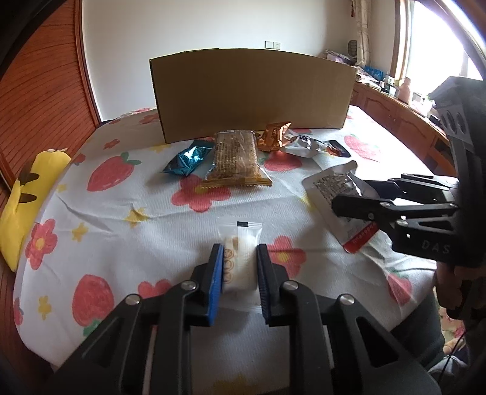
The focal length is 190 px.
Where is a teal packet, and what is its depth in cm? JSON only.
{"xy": [188, 159], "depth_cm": 18.1}
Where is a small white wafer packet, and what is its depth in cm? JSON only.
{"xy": [239, 255], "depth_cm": 11.5}
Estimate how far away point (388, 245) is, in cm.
12.8
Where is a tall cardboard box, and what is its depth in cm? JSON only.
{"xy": [251, 94], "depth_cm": 21.5}
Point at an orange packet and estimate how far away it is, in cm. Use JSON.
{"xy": [273, 137], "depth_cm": 21.7}
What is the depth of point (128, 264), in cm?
11.8
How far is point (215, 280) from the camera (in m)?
0.087
